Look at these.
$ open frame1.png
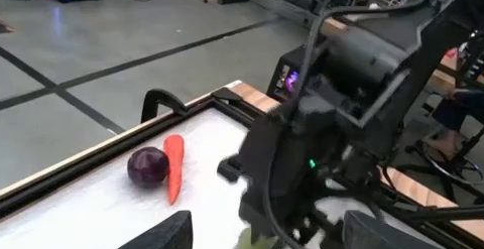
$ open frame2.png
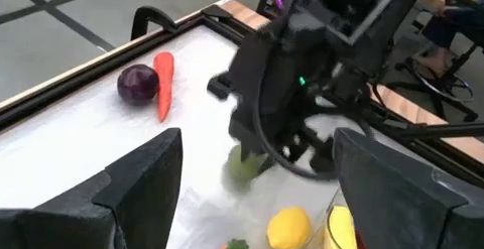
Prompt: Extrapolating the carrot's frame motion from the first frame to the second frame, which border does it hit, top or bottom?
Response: Top.

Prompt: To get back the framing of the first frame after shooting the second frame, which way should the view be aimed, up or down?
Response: Up.

